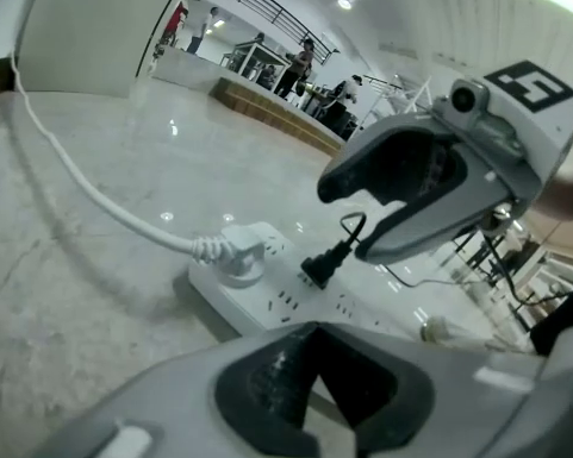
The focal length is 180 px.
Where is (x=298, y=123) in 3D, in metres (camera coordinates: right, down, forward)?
(0.106, -1.135, 1.762)

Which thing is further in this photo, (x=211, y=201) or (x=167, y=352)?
(x=211, y=201)

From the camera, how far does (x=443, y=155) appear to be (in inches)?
3.89

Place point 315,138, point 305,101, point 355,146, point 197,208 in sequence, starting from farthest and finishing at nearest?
point 305,101, point 315,138, point 197,208, point 355,146

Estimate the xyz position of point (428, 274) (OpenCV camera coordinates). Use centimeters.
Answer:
(40.9, 13.2, 41.6)

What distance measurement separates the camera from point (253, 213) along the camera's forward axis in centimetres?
23.8

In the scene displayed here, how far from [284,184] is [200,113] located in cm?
52.3

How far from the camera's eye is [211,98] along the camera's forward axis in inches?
50.42

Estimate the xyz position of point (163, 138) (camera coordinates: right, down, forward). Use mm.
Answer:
(-233, -169, 290)

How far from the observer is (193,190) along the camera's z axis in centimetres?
21.5

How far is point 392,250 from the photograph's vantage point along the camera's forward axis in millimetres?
77

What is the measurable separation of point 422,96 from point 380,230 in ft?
12.487

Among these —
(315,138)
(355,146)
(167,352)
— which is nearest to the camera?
(167,352)

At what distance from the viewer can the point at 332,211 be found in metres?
0.409

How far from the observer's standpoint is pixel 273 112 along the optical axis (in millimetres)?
1554

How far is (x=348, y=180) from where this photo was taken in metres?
0.123

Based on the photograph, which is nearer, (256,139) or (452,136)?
(452,136)

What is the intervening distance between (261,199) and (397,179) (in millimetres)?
199

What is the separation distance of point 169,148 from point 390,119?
1.066 ft

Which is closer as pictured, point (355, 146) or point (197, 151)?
point (355, 146)

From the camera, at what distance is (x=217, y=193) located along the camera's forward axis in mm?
237

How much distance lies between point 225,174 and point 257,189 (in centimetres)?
6.0

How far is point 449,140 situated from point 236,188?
0.863ft
